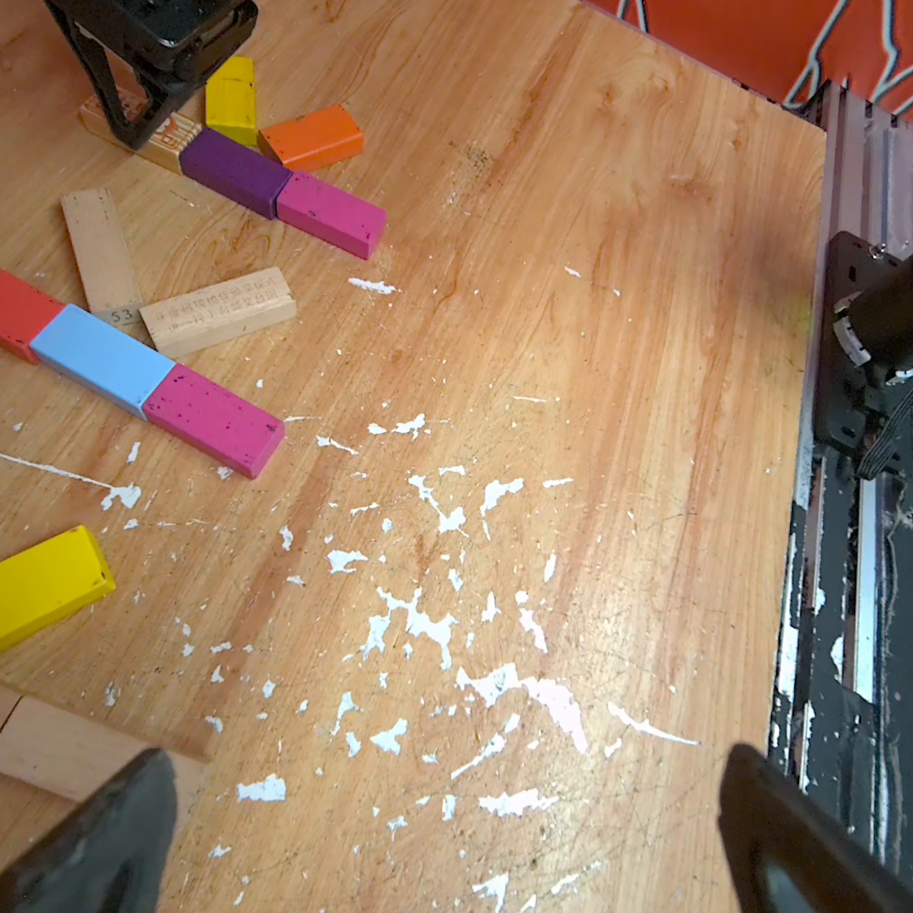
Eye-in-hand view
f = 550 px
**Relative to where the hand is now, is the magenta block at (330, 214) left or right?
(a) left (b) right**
(a)

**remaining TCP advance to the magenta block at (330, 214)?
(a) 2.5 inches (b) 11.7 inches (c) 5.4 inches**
(b)

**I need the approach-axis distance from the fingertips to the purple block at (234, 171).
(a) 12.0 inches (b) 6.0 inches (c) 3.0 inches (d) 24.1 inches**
(a)

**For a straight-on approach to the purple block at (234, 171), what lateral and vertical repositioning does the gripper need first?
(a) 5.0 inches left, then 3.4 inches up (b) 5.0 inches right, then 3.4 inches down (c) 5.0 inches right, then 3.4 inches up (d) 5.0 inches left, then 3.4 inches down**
(a)

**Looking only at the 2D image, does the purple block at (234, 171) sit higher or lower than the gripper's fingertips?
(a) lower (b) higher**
(b)

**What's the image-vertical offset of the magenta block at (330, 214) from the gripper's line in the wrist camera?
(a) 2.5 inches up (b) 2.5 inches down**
(a)

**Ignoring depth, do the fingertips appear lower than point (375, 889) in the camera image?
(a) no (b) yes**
(a)

